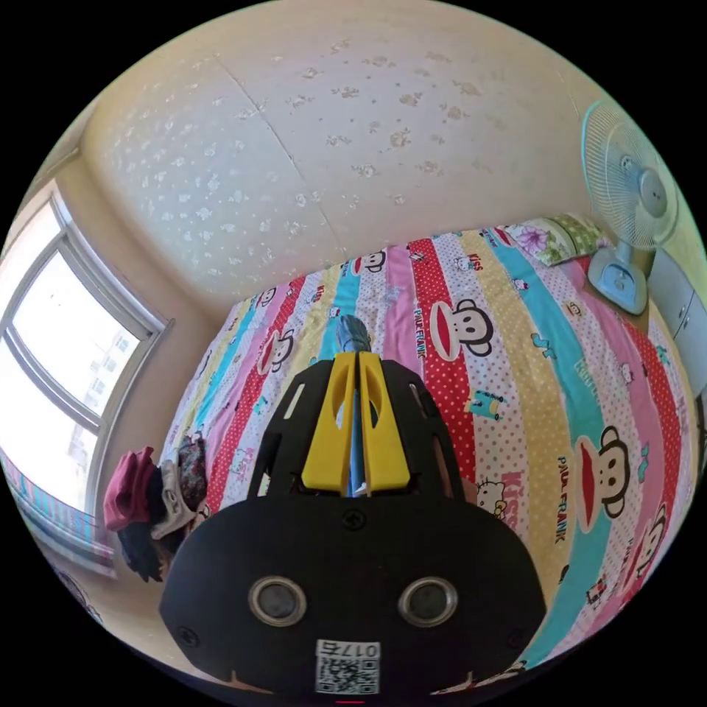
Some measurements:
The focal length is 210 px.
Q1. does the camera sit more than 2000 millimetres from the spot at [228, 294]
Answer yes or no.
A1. No.

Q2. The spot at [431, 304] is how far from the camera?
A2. 543 millimetres.

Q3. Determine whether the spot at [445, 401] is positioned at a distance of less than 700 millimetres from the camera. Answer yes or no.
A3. Yes.

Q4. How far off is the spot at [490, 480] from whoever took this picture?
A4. 270 millimetres.

